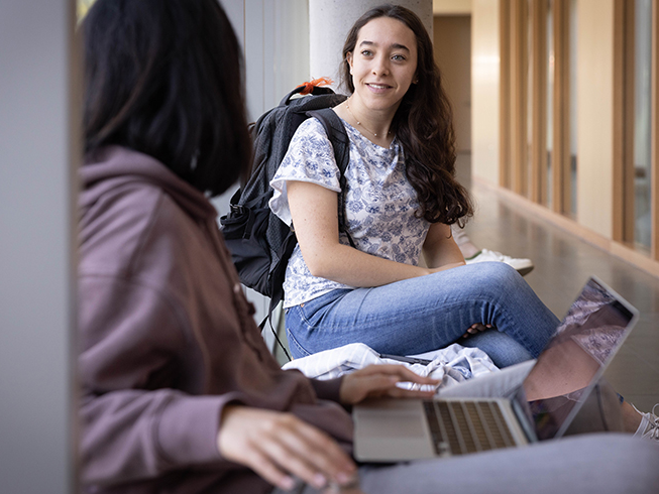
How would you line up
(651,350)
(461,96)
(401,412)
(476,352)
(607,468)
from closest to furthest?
(607,468)
(401,412)
(476,352)
(651,350)
(461,96)

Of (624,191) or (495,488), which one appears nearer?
(495,488)

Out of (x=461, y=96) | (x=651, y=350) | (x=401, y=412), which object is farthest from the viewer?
(x=461, y=96)

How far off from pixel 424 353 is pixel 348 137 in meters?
0.68

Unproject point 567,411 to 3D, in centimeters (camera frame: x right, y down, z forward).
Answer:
(43, 30, 132)

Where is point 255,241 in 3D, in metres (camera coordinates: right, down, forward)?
(-0.23, -0.02, 2.27)

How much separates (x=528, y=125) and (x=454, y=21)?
359 inches

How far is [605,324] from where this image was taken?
50.8 inches

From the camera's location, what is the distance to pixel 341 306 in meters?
2.02

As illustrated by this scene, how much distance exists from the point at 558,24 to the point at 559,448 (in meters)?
8.33

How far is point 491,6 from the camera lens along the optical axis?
12.2 m

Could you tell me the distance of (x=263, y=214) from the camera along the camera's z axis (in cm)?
226

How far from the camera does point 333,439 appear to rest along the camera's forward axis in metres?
1.08

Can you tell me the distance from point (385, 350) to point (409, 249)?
1.27 ft

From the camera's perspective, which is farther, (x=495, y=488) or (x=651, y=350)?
(x=651, y=350)

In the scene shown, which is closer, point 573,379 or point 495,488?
point 495,488

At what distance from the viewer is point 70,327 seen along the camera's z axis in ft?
2.12

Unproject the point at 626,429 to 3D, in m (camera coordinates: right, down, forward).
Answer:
(0.76, 0.47, 1.89)

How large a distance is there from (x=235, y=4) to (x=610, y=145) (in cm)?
475

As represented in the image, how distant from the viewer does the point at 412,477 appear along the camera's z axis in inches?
36.9

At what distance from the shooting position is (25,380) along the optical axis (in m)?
0.65

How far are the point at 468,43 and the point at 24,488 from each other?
19361 millimetres

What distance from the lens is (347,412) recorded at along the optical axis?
1.23 m
